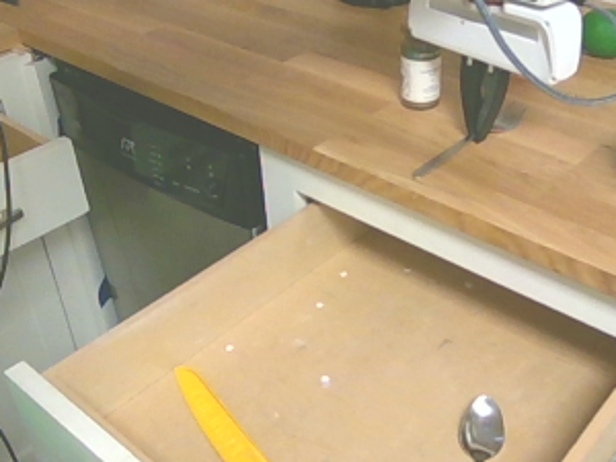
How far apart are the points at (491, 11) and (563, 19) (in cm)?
8.1
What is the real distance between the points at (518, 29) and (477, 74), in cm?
8.0
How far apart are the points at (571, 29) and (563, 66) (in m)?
0.035
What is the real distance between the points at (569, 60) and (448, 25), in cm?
14.1
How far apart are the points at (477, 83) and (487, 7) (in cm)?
9.4
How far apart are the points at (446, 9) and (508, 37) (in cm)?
8.4
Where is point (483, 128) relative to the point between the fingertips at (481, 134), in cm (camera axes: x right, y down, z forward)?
-0.1, -0.5, -2.1
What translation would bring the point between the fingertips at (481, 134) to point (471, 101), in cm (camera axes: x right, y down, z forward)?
-1.4, -3.4, -2.2
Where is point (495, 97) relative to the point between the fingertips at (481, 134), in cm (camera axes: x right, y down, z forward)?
1.0, -3.7, -4.0
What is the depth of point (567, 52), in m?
0.758
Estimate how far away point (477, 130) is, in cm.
87.4
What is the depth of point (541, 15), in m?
0.742
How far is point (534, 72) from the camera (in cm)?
78.2
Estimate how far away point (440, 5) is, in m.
0.841
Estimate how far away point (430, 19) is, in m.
0.855
